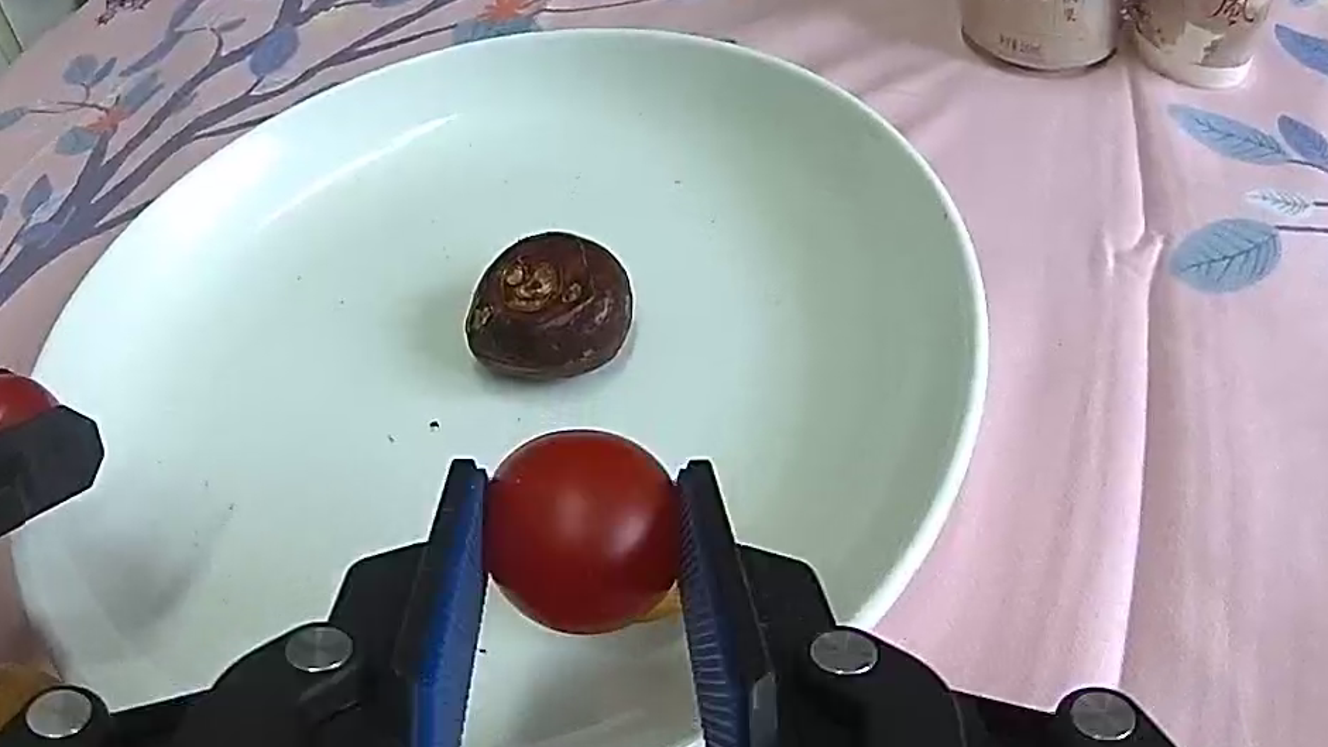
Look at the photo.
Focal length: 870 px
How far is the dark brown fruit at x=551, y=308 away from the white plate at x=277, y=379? 9.0 cm
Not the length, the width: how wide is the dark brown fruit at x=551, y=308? 4.1 cm
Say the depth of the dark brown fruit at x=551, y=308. 21.0 cm
